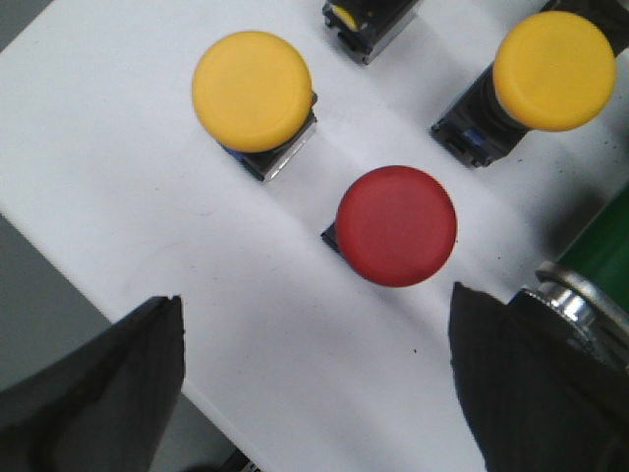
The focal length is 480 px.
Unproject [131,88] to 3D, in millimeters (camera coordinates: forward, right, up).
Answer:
(227, -86, 59)

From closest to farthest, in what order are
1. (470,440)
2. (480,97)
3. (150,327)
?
(150,327) < (480,97) < (470,440)

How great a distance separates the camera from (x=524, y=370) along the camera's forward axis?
0.089 meters

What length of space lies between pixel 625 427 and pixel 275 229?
0.562 feet

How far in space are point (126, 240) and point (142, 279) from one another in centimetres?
1.9

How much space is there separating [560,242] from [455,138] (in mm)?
71

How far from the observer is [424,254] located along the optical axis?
15.0 cm

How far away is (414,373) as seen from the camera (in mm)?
222

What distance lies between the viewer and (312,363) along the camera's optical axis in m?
0.221

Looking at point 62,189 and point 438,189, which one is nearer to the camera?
point 438,189

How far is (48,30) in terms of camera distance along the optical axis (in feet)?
0.749

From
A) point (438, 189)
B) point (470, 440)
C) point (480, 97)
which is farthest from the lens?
point (470, 440)

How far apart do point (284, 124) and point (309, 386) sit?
12.7 cm

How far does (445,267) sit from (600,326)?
0.239 feet

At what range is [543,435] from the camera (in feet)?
0.267

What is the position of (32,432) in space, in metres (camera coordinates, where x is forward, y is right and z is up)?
(0.061, -0.036, -0.027)

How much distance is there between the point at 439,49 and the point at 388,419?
173mm

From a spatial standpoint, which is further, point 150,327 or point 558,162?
point 558,162

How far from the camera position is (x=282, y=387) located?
0.722 feet

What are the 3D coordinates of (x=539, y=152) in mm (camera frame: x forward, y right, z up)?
(228, 105, 29)

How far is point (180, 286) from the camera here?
22.2 cm

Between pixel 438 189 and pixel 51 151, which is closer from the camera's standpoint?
pixel 438 189

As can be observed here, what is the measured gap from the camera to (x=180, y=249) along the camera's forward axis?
0.223 m
